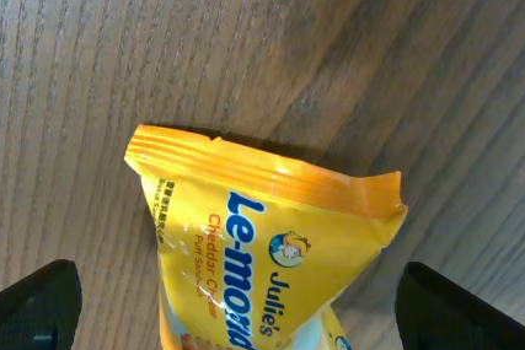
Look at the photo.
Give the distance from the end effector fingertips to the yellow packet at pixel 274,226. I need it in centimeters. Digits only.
2

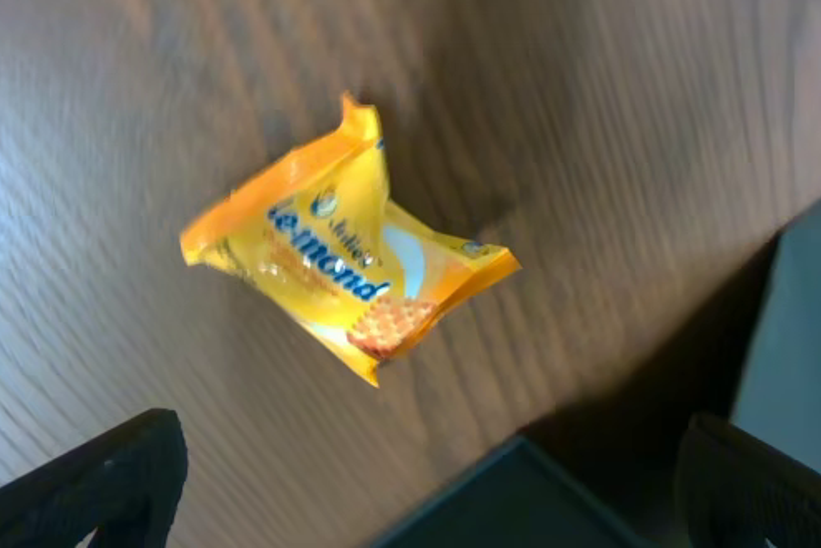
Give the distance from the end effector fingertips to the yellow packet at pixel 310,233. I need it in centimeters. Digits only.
7

